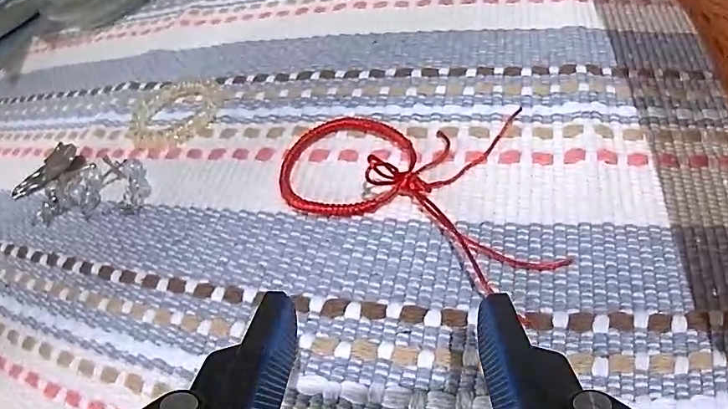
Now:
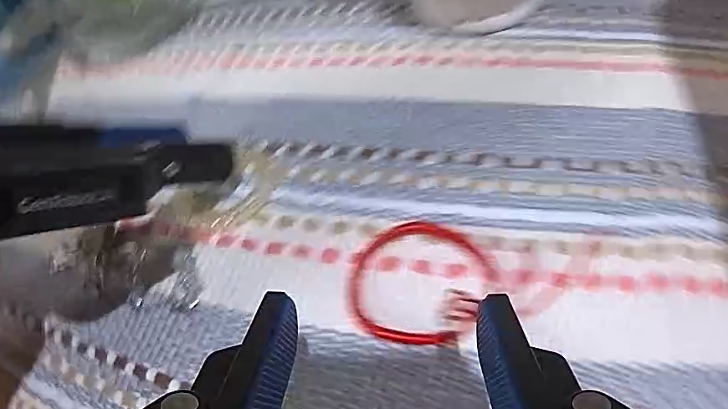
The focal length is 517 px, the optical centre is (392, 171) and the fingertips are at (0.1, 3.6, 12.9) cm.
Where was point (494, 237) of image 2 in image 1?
[416, 128]
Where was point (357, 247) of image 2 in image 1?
[290, 145]
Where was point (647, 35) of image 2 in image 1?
out of view
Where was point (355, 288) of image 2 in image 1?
[288, 176]
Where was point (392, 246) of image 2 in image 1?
[322, 141]
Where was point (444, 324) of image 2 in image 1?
[368, 197]
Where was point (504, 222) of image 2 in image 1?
[425, 116]
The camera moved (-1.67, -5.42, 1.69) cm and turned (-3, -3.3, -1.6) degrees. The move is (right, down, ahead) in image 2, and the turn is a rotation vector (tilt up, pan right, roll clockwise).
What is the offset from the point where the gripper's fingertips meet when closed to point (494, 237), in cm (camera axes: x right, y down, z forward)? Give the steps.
Match in image 1: (416, 128)
Lens distortion: small
Corrected for the turn = (416, 128) rotated by (3, 3.3, 1.6) degrees = (448, 101)
Parallax in y = 101 - 237 = -136 px
Pixels from centre = 101 - 171 = -70 px
Depth = (focal length * move down - pixels from centre * move ahead) / parallax = (517 * (-5.42) - (-70) * 1.69) / (-136) = (-2802.14 - (-118.3)) / (-136) = -2683.84 / (-136) = 19.7 cm
Right of the camera = (x - centre x) * depth / focal length = (494 - 392) * 19.7 / 517 = 3.9 cm
Down from the camera = (y - centre y) * depth / focal length = (237 - 171) * 19.7 / 517 = 2.5 cm
From the fingertips = (right, down, depth) - fingertips = (3.9, 2.5, 19.7) - (0.1, 3.6, 12.9) = (3.8, -1.1, 6.8) cm
Between the fingers? no
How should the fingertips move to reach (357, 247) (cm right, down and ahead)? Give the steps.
Match in image 1: (290, 145)
Lens distortion: small
Corrected for the turn = (290, 145) rotated by (3, 3.3, 1.6) degrees = (321, 116)
Parallax in y = 116 - 247 = -131 px
Pixels from centre = 116 - 171 = -55 px
Depth = (focal length * move down - pixels from centre * move ahead) / parallax = (517 * (-5.42) - (-55) * 1.69) / (-131) = (-2802.14 - (-92.95)) / (-131) = -2709.19 / (-131) = 20.7 cm
Right of the camera = (x - centre x) * depth / focal length = (357 - 392) * 20.7 / 517 = -1.4 cm
Down from the camera = (y - centre y) * depth / focal length = (247 - 171) * 20.7 / 517 = 3.0 cm
From the fingertips = (right, down, depth) - fingertips = (-1.4, 3.0, 20.7) - (0.1, 3.6, 12.9) = (-1.5, -0.6, 7.8) cm
Between the fingers? no
